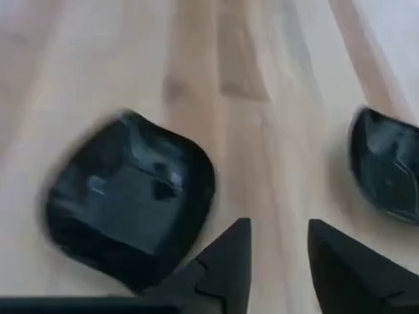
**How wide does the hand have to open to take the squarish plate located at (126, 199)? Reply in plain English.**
The real width of the squarish plate located at (126, 199) is roughly 8.0 centimetres.

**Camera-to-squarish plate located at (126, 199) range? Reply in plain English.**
From where the picture was taken, the squarish plate located at (126, 199) is about 18.7 centimetres away.

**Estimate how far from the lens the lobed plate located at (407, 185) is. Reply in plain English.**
As far as I can tell, the lobed plate located at (407, 185) is 21.6 centimetres from the camera.

